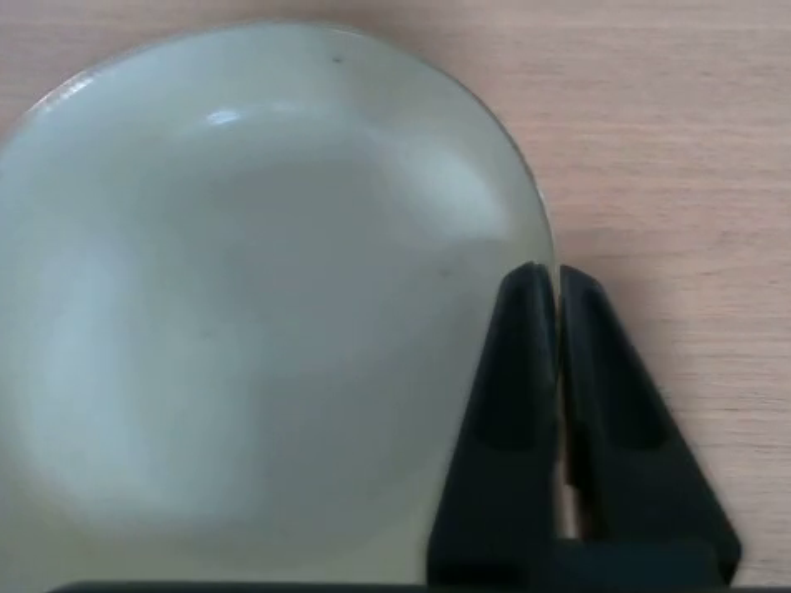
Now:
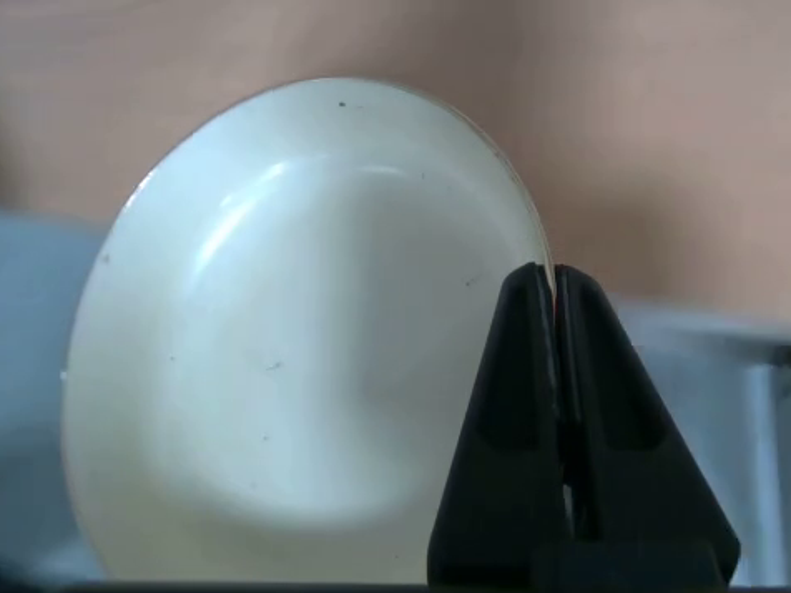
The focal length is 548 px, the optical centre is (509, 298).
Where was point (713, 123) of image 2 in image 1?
[714, 448]
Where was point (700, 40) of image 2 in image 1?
[678, 327]
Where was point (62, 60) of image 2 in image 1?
out of view
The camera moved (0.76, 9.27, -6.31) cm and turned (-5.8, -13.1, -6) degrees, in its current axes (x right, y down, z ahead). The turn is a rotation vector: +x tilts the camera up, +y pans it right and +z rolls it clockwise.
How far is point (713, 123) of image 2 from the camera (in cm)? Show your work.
Same point in image 1: (714, 448)
Lens distortion: small
Corrected for the turn = (714, 448) rotated by (5.8, 13.1, 6) degrees = (849, 433)
Parallax in y = 433 - 123 = 310 px
Pixels from centre = 433 - 298 = 135 px
Depth = (focal length · move down - pixels from centre · move ahead) / parallax = (548 · 9.27 - 135 · (-6.31)) / 310 = (5079.96 - (-851.85)) / 310 = 5931.81 / 310 = 19.1 cm
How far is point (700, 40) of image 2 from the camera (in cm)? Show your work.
Same point in image 1: (678, 327)
Lens distortion: small
Corrected for the turn = (678, 327) rotated by (5.8, 13.1, 6) degrees = (826, 298)
Parallax in y = 298 - 40 = 258 px
Pixels from centre = 298 - 298 = 0 px
Depth = (focal length · move down - pixels from centre · move ahead) / parallax = (548 · 9.27 - 0 · (-6.31)) / 258 = (5079.96 - 0) / 258 = 5079.96 / 258 = 19.7 cm
